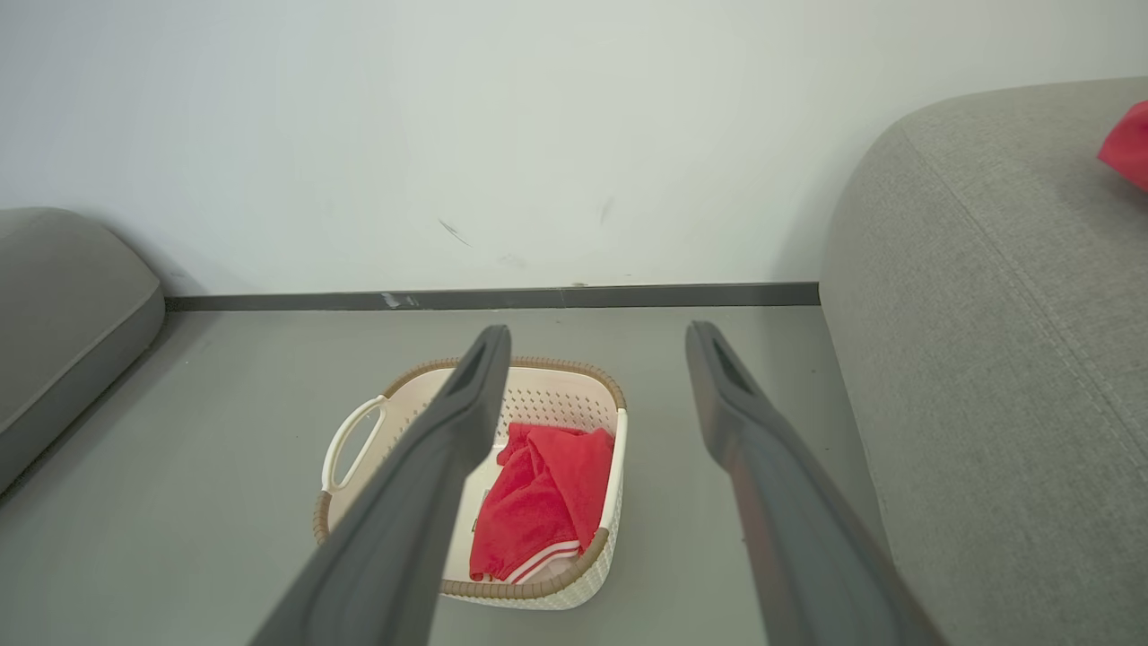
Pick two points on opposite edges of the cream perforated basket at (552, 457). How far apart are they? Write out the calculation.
Physical size: about 22.7 cm
Endpoints: (517, 608), (574, 364)
Size in pixels = sqrt((574 - 517)^2 + (608 - 364)^2) = 251 px
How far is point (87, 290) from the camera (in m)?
0.795
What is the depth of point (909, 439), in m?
0.296
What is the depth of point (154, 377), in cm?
87.3
